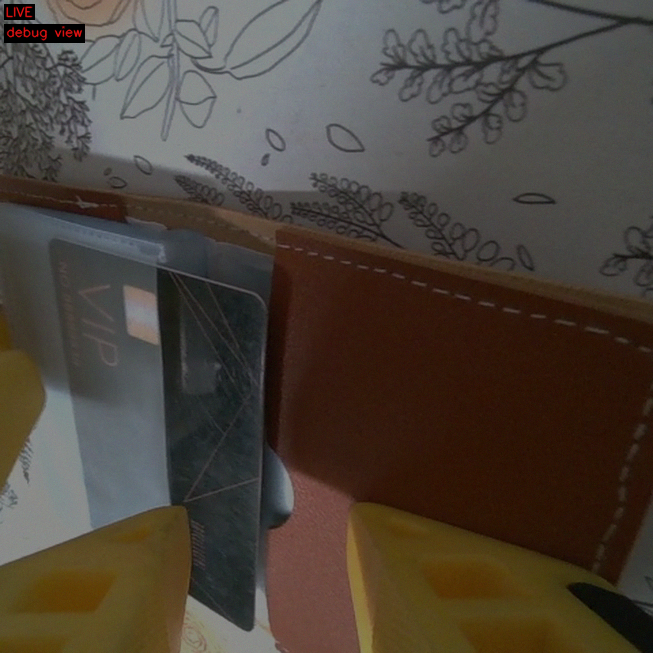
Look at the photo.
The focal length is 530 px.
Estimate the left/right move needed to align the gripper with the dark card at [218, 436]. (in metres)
left: 0.010
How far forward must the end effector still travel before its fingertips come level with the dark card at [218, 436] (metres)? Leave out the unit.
0.016
